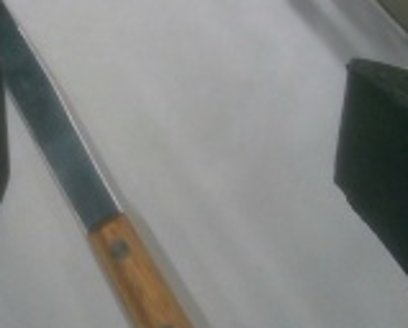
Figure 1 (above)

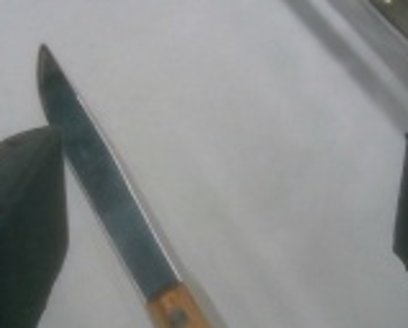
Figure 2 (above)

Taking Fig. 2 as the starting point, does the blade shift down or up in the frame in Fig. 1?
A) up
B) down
A

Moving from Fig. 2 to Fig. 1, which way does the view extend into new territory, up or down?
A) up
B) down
B

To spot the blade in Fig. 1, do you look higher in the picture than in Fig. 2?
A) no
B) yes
B

